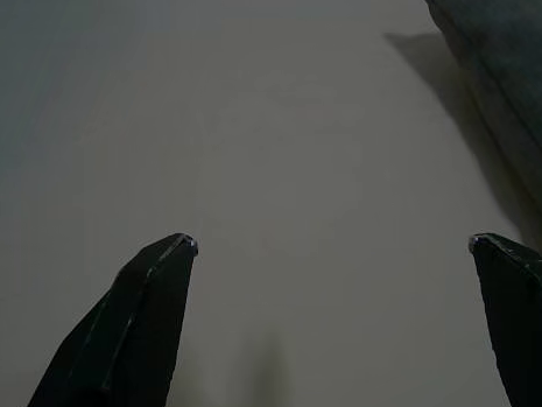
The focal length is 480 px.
Estimate depth: point (170, 258).
approx. 96 mm
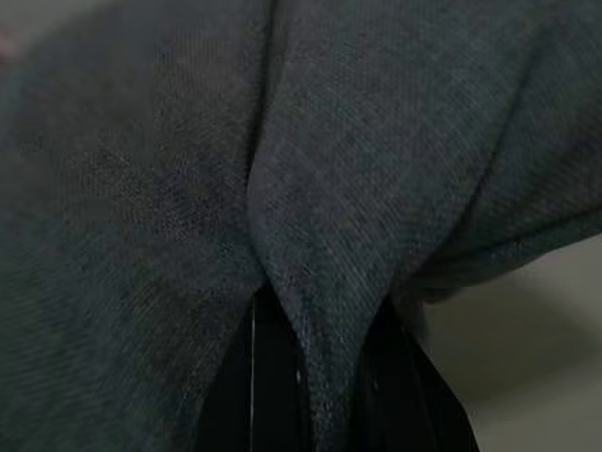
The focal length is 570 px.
Estimate depth: point (21, 234).
approx. 107 mm
